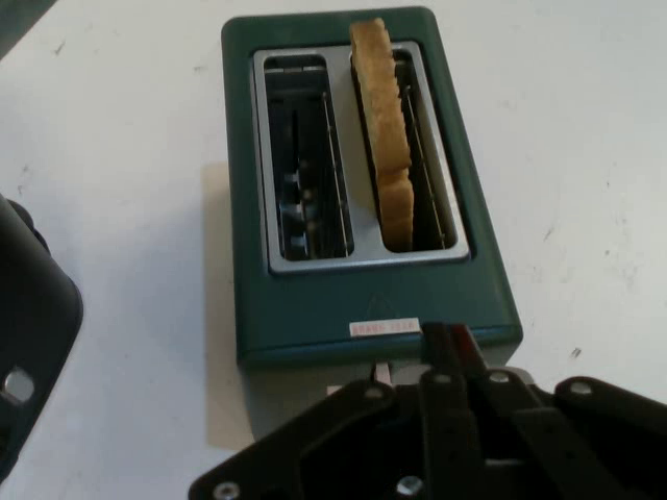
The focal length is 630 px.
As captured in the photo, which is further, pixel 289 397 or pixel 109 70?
pixel 109 70

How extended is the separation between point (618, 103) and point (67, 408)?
49.6 centimetres

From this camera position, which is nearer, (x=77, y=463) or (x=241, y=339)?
(x=241, y=339)

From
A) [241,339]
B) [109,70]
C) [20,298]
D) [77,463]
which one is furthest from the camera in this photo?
[109,70]

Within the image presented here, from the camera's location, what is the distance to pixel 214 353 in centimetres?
42.7

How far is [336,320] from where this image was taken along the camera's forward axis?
0.27m

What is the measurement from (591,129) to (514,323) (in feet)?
1.06

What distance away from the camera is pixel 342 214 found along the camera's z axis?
316mm

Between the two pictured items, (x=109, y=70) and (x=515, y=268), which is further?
(x=109, y=70)

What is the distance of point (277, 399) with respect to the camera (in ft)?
0.99

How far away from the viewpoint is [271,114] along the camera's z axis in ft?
1.24

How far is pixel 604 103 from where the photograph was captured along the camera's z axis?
0.55 metres

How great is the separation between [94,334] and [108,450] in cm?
8.0

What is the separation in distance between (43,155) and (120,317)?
16.3cm

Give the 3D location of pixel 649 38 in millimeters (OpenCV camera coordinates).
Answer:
(294, -198, 593)

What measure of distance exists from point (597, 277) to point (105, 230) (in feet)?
1.20

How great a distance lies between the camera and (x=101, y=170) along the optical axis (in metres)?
0.50

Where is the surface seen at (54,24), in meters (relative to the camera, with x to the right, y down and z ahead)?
(-0.256, -0.206, 0.583)

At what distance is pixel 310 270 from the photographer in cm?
28.1

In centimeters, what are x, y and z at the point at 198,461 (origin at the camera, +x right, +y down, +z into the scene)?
(-8.4, 13.2, 39.2)

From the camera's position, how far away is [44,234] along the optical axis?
47.1cm

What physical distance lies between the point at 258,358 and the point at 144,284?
8.51 inches

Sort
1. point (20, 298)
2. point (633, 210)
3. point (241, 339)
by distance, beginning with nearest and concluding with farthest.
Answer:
point (241, 339), point (20, 298), point (633, 210)
